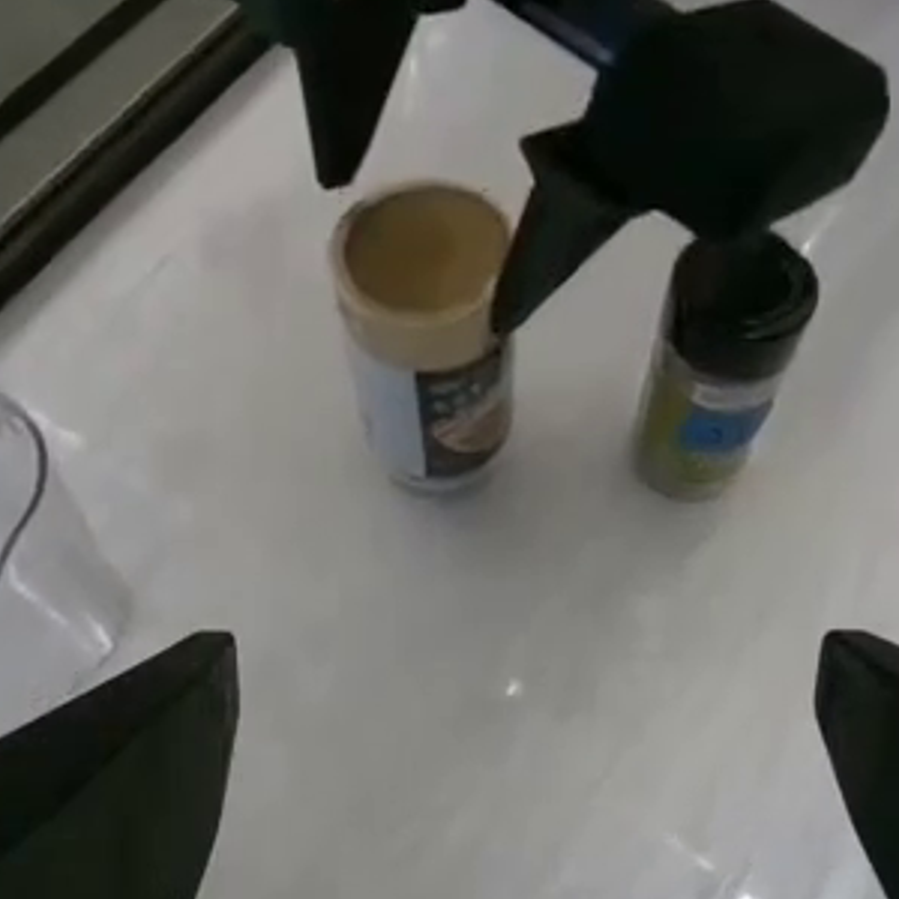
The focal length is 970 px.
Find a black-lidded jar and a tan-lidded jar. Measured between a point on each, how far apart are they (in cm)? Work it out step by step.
Black-lidded jar: pixel (744, 292), depth ~ 29.2 cm
Tan-lidded jar: pixel (418, 250), depth ~ 30.5 cm
Offset in the image plane ~ 10.0 cm
Depth offset = 30.5 - 29.2 = 1.3 cm
Total distance = sqrt(offset in the image plane**2 + depth offset**2) = sqrt(10.0**2 + 1.3**2) = 10.1 cm
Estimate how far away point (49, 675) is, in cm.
36.0
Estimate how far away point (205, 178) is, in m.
0.467
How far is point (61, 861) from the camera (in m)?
0.068
